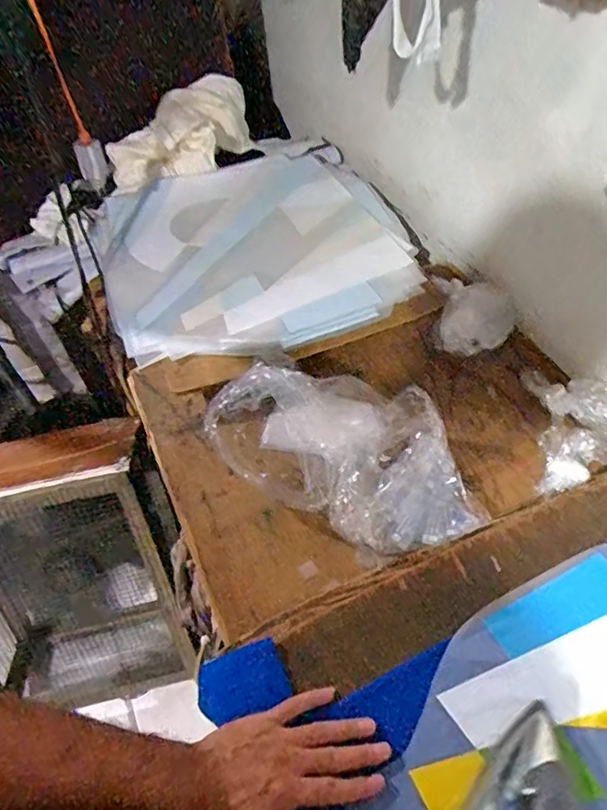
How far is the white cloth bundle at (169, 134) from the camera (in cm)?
116.8
